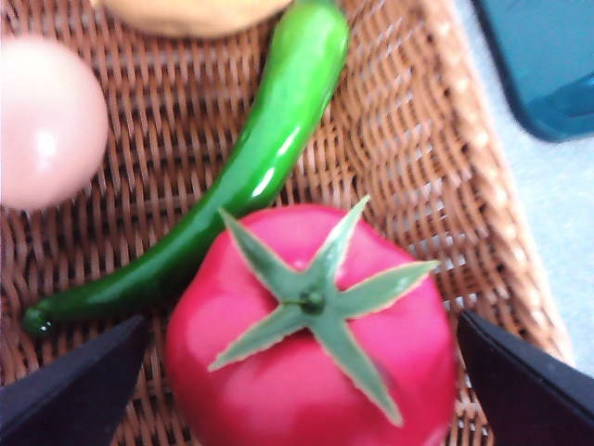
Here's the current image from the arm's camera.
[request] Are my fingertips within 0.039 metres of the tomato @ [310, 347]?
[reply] yep
